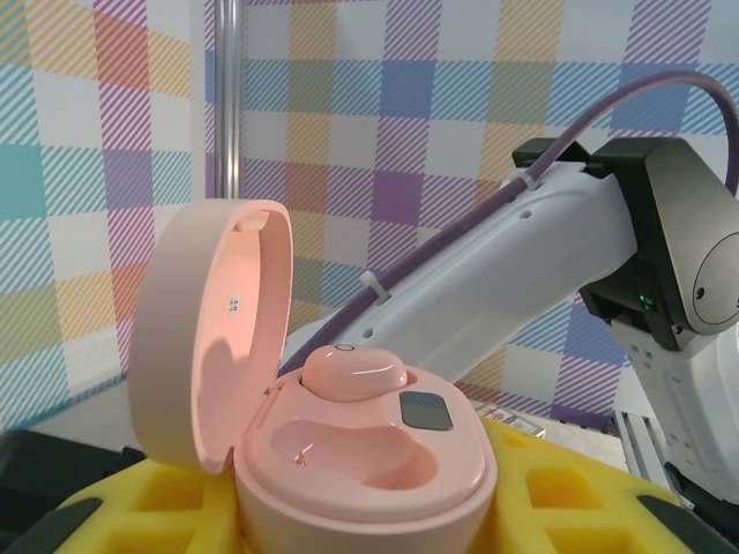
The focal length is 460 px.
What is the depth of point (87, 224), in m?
0.635
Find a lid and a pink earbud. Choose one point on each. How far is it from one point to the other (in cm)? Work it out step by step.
Lid: at (219, 372), depth ~ 8.2 cm
Pink earbud: at (340, 372), depth ~ 8.3 cm
Offset in the image plane ~ 2.2 cm
Depth offset = 8.3 - 8.2 = 0.1 cm
Distance = sqrt(offset in the image plane**2 + depth offset**2) = sqrt(2.2**2 + 0.1**2) = 2.2 cm
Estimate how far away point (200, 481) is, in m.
0.067
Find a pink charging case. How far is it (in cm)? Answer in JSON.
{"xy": [337, 476], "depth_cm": 5.7}
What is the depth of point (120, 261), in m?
0.698
